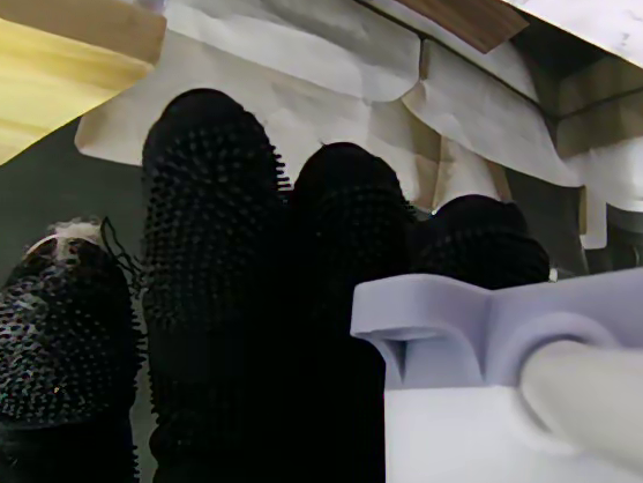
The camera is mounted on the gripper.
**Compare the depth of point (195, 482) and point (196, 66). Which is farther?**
The more distant is point (196, 66).

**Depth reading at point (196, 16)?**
About 657 millimetres from the camera.

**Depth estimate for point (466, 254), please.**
I'd estimate 88 millimetres.

